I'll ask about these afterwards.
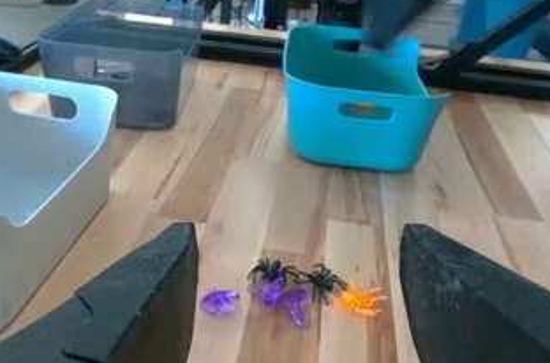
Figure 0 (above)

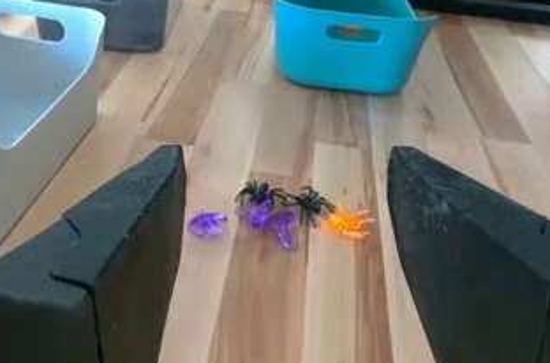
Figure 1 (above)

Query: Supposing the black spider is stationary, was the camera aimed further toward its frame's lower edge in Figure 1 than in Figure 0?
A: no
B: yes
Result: B
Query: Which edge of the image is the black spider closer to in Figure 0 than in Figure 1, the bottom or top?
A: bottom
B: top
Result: A
